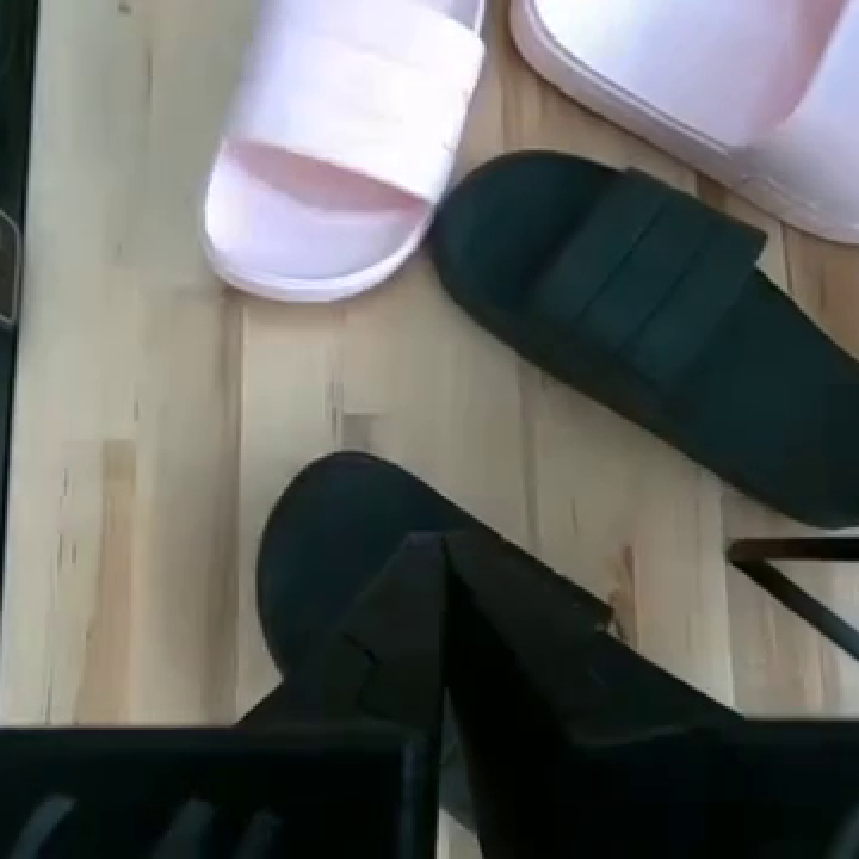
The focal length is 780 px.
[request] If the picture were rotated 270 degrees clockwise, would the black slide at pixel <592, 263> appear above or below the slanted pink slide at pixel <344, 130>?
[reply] Above
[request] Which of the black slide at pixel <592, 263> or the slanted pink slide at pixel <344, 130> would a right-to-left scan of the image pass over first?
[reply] The black slide
